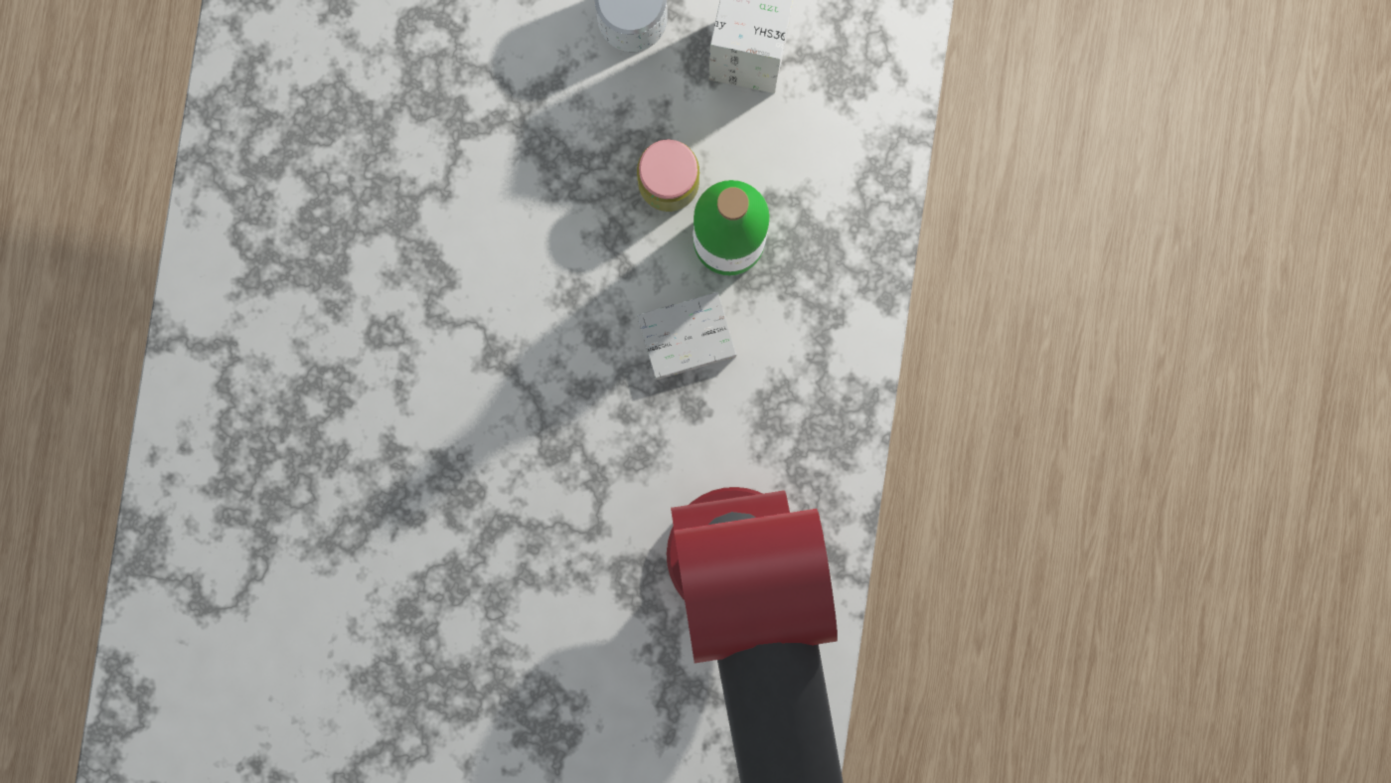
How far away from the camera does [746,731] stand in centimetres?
258.5

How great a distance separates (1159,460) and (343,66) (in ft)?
4.487

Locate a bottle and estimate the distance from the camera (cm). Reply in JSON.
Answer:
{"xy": [730, 227], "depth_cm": 315.8}

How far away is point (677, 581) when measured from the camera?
10.944ft

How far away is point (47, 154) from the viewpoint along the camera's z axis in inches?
168.34

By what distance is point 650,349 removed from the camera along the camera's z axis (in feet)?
11.026

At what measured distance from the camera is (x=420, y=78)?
3.408 meters

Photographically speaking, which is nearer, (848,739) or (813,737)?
(813,737)

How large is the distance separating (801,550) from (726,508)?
0.663 m

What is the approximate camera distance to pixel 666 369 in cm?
335.9

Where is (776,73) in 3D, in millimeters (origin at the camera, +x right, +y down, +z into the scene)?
(83, -325, 3282)

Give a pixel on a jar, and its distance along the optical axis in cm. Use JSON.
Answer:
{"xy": [668, 175], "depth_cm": 330.0}

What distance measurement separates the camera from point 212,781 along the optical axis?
11.005 feet

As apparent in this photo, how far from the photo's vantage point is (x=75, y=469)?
4.246 metres

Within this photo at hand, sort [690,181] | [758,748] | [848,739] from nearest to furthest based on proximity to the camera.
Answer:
[758,748]
[690,181]
[848,739]

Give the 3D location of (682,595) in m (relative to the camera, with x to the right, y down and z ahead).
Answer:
(-0.014, 0.212, 3.337)

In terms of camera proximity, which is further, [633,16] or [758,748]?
[633,16]

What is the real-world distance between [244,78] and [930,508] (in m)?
1.248

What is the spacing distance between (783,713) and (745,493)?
78.8cm
